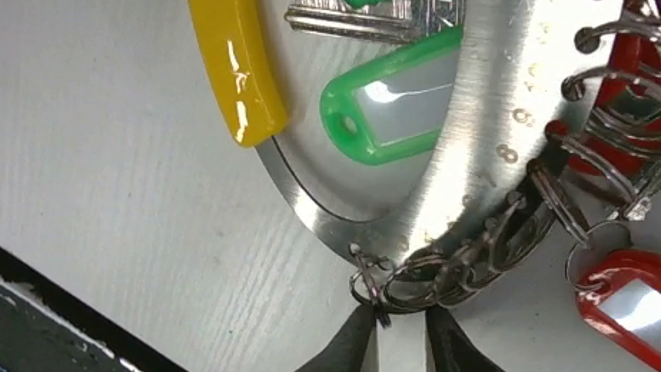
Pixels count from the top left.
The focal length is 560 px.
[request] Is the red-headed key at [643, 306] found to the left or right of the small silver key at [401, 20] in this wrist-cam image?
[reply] Right
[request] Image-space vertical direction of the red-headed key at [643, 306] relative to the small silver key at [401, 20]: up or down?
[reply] Down
